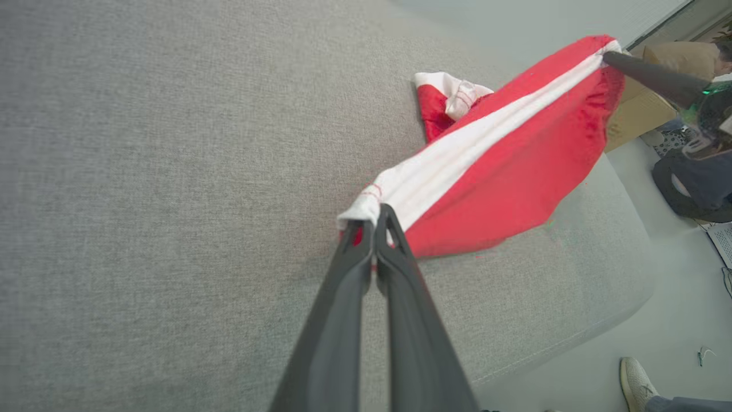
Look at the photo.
At what distance from the camera does pixel <150, 24> appear (centimeters)? 18.1
which one closer to camera, pixel <298, 69> or pixel <540, 258>? pixel <298, 69>
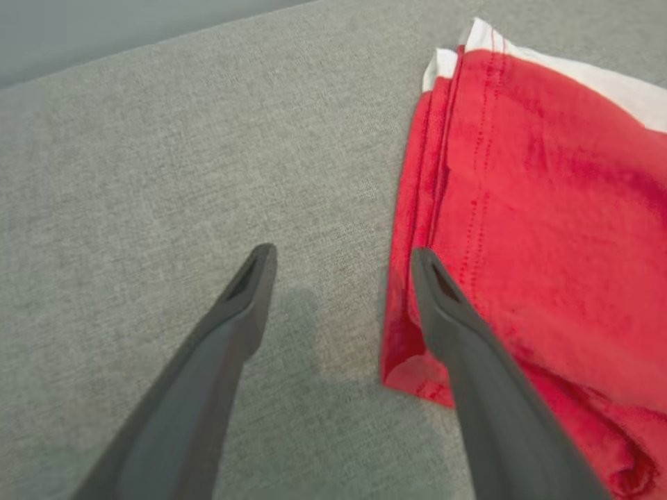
At what distance from the camera does pixel <272, 171> appear (centimeters)? 13.6
which one closer to camera, pixel <442, 112> or pixel <376, 364>? pixel <376, 364>
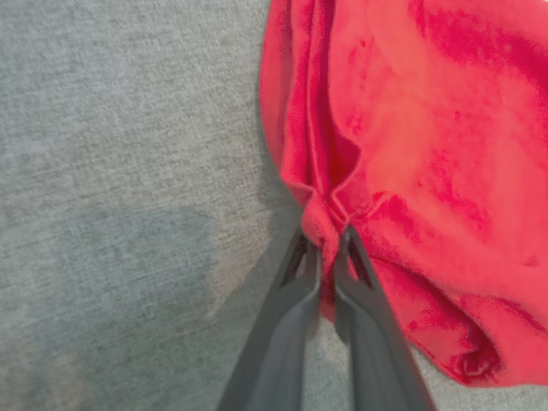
At what distance from the camera does pixel <56, 315> appear (centimeters)? 9.8
